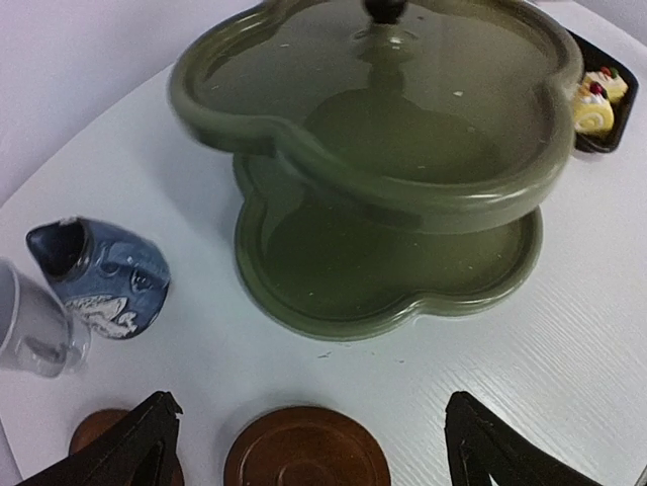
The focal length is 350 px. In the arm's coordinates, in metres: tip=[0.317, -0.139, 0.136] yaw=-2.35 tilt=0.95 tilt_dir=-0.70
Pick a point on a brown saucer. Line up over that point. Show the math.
Brown saucer: pixel (299, 446)
Spot straight below the gripper: (335, 412)
Error right in the picture ≈ -0.023 m
Error up in the picture ≈ -0.023 m
Picture right, in the arm's axes = (cos(yaw), sin(yaw)) = (cos(-2.35), sin(-2.35)) = (-0.703, -0.711)
Picture up, in the arm's axes = (-sin(yaw), cos(yaw)) = (0.711, -0.703)
Move = error right · picture right + error up · picture up = -0.023 · (-0.703, -0.711) + (-0.023) · (0.711, -0.703) = (0.000, 0.033) m
New position = tip + move = (0.317, -0.139) + (0.000, 0.033) = (0.317, -0.106) m
Distance to move = √(0.000² + 0.033²) = 0.033 m
Lined up to begin with (within 0.02 m)? 0.033 ≥ 0.02, so no
